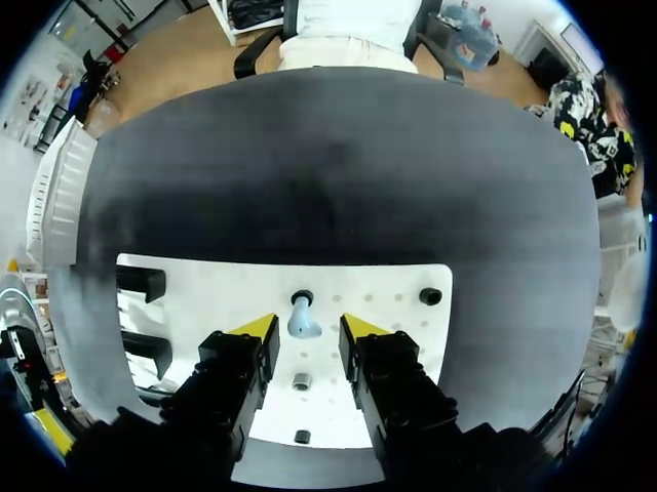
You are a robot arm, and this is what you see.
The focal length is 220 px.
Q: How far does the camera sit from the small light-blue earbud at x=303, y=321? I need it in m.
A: 0.101 m.
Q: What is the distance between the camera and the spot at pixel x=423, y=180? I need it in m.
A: 0.141 m.
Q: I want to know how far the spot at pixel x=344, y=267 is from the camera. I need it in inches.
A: 5.2 in.
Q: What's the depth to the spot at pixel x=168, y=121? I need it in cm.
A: 17.5 cm.
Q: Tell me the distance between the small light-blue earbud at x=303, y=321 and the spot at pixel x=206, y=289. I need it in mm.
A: 82 mm.
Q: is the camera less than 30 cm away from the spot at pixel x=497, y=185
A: Yes.
